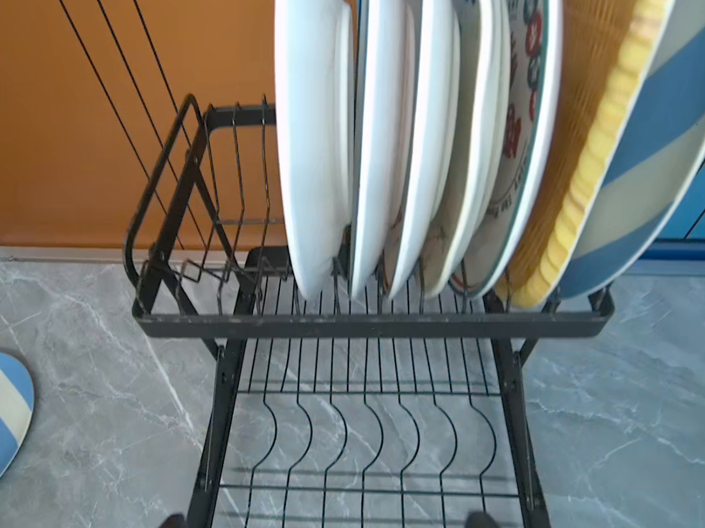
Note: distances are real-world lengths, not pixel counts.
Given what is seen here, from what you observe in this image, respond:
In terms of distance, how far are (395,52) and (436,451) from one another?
366mm

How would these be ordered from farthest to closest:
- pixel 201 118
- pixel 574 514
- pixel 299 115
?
pixel 574 514 > pixel 201 118 > pixel 299 115

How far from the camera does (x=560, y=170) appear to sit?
0.19m

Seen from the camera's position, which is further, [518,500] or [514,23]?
[518,500]

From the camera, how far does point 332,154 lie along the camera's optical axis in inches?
7.41

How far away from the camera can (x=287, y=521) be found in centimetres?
39.3

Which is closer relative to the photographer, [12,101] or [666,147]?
[666,147]

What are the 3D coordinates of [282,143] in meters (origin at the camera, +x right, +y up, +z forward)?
(-0.028, 0.044, 0.172)

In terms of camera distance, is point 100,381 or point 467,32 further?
point 100,381

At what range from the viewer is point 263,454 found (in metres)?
0.43

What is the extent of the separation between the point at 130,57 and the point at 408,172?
1.287ft

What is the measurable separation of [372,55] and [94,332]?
529 millimetres

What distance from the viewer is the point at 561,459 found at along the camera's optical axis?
0.42 metres

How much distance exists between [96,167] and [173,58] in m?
0.20

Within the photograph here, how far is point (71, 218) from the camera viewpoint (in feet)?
2.02

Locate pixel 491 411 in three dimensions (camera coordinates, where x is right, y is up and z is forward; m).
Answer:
(0.143, -0.145, 0.450)

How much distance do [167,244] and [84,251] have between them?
0.44 metres

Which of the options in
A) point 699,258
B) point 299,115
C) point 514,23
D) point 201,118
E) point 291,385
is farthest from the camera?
point 699,258

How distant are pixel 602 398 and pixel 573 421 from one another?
42 mm

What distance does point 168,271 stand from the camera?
27.7 centimetres

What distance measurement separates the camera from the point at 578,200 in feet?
0.60

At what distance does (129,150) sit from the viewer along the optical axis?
20.55 inches

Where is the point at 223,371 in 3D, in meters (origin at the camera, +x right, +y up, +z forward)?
(-0.122, -0.094, 0.390)
